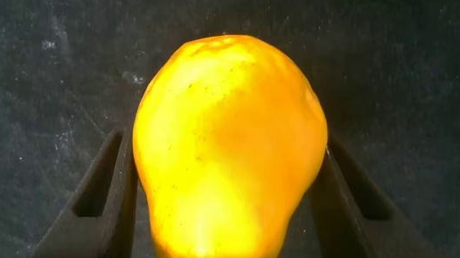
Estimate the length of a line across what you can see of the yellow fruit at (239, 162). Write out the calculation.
Actual size ≈ 5.7 cm
Edges: (135, 162), (321, 162)
Size in pixels = 321 − 135 = 186 px
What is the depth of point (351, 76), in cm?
11.9
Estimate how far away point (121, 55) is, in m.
0.116
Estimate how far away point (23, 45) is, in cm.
11.5
